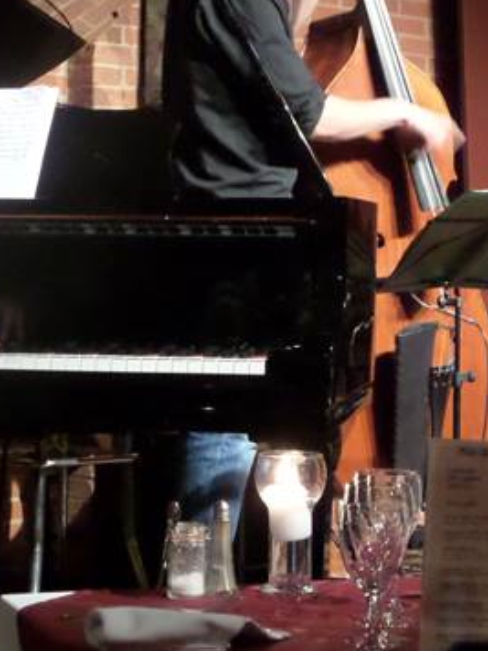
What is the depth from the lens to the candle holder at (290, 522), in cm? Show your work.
Opposite edges: (295, 449), (279, 593)
Physical size across the line of sight ≈ 19.3 cm
Apparent size = √((295 - 279)² + (593 - 449)²) = 145 px
Focal length ≈ 1480 px
Distance = focal length · physical size / apparent size = 1480 · 19.3 / 145 = 197.0 cm
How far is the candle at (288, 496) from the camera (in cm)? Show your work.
Opposite edges: (272, 452), (296, 541)
Physical size across the line of sight ≈ 12.5 cm
Apparent size = √((296 - 272)² + (541 - 452)²) = 92 px
Distance = focal length · physical size / apparent size = 1480 · 12.5 / 92 = 201.1 cm
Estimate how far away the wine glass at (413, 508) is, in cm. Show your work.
Opposite edges: (362, 471), (405, 627)
Physical size across the line of sight ≈ 19.7 cm
Apparent size = √((405 - 362)² + (627 - 471)²) = 162 px
Distance = focal length · physical size / apparent size = 1480 · 19.7 / 162 = 180.0 cm
